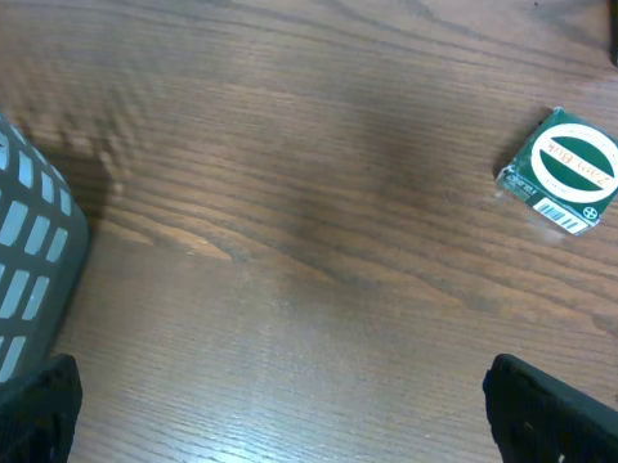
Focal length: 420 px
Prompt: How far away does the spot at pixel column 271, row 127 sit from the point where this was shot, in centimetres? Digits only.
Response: 33.0

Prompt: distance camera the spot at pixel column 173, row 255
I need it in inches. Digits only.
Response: 11.8

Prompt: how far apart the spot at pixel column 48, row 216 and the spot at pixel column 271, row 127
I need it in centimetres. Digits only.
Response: 17.2

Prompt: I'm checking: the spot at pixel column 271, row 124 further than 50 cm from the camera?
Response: No

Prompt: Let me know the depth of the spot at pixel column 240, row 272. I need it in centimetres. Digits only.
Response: 29.6

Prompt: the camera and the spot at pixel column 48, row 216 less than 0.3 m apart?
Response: Yes

